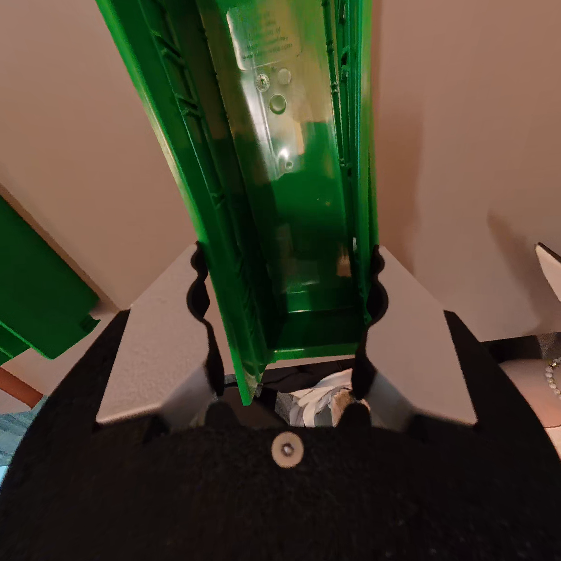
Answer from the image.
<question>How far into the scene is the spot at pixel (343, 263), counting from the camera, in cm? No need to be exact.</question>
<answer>Approximately 21 cm</answer>
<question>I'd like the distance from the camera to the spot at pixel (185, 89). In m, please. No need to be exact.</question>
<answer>Approximately 0.13 m</answer>
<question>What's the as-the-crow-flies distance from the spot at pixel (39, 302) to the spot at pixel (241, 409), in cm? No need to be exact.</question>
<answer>Approximately 44 cm</answer>
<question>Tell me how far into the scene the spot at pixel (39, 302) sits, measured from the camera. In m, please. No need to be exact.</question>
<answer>Approximately 0.30 m</answer>
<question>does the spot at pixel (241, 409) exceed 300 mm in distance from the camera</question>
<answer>Yep</answer>
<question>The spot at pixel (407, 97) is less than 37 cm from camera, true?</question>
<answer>Yep</answer>
